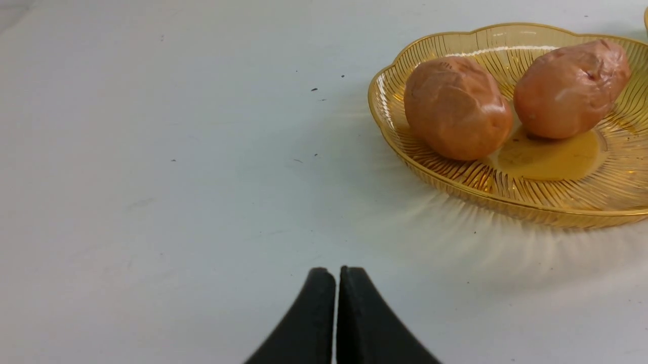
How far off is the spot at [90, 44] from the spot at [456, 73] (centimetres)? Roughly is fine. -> approximately 44 cm
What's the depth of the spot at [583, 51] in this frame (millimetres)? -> approximately 304 mm
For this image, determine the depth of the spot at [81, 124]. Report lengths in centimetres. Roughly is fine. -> approximately 41 cm
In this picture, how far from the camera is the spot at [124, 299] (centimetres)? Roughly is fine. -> approximately 26 cm
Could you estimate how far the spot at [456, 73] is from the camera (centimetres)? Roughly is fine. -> approximately 30 cm
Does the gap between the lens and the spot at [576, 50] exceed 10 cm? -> yes
